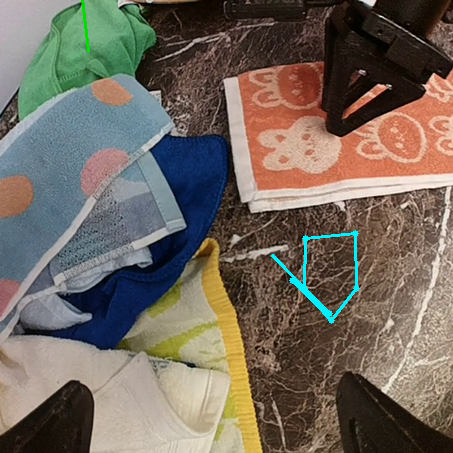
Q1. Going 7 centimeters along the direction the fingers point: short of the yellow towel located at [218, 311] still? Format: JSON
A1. {"answer": true}

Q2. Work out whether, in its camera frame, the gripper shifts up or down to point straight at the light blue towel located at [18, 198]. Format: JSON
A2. {"answer": "up"}

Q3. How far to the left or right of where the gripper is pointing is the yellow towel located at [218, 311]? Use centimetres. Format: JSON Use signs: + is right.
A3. {"right_cm": 0.4}

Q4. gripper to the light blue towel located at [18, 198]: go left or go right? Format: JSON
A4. {"answer": "left"}

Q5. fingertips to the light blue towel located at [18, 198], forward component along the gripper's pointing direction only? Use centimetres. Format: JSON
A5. {"answer_cm": 15.2}

